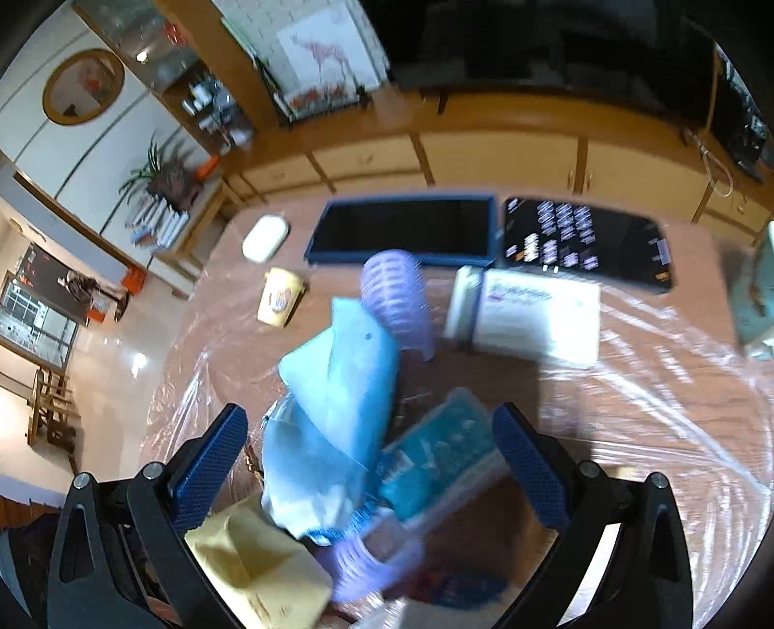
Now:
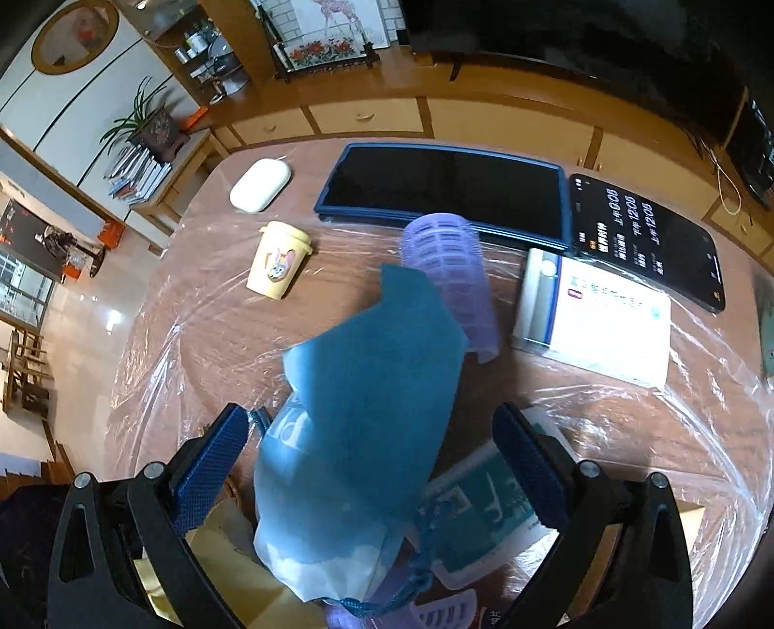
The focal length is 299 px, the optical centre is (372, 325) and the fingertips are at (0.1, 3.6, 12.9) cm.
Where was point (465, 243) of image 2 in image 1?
[405, 271]
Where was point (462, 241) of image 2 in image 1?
[403, 270]
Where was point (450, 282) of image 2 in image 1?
[392, 302]
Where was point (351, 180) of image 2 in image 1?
[331, 232]
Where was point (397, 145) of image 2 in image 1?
[368, 199]
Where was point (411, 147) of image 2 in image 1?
[378, 200]
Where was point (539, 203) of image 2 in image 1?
[470, 230]
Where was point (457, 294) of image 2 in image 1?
[397, 310]
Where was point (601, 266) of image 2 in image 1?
[529, 271]
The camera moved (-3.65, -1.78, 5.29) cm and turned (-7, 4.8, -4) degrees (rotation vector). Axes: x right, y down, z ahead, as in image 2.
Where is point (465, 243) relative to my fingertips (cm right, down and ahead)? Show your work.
Match in image 1: (405, 271)
Lens distortion: small
With the camera's turn undone = (405, 271) rotated by (7, -4.8, 4) degrees = (385, 234)
Shift in x = 385 - 465 = -80 px
Pixels from centre = 385 - 372 = 13 px
Depth = (focal length * move right - pixels from centre * move ahead) / shift = (299 * (-3.65) - 13 * 5.29) / (-80) = (-1091.35 - 68.77) / (-80) = -1160.12 / (-80) = 14.5 cm
Right of the camera ~ 4.8 cm
Down from the camera ~ -4.3 cm
From the fingertips = (right, down, depth) - fingertips = (4.8, -4.3, 14.5) - (0.1, 3.6, 12.9) = (4.7, -7.9, 1.6) cm
Would closing now pinch that exact spot? no
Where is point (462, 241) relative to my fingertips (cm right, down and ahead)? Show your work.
Match in image 1: (403, 270)
Lens distortion: too large to triangulate
Estimated depth ~ 13.5 cm
Right of the camera ~ 4.3 cm
Down from the camera ~ -4.1 cm
From the fingertips = (right, down, depth) - fingertips = (4.3, -4.1, 13.5) - (0.1, 3.6, 12.9) = (4.2, -7.7, 0.6) cm
Would closing now pinch that exact spot? no
